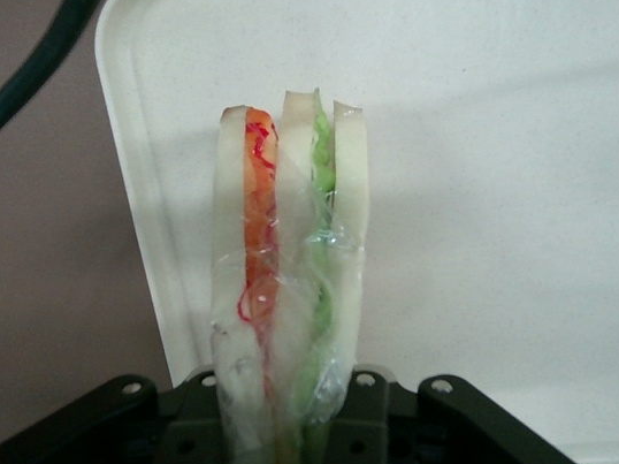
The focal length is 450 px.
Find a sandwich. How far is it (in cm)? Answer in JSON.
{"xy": [290, 278], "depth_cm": 13.0}
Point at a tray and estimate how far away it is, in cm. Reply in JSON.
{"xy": [514, 150], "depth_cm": 19.8}
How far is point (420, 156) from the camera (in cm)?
20.2
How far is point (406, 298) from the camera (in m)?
0.21
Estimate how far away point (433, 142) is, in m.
0.20
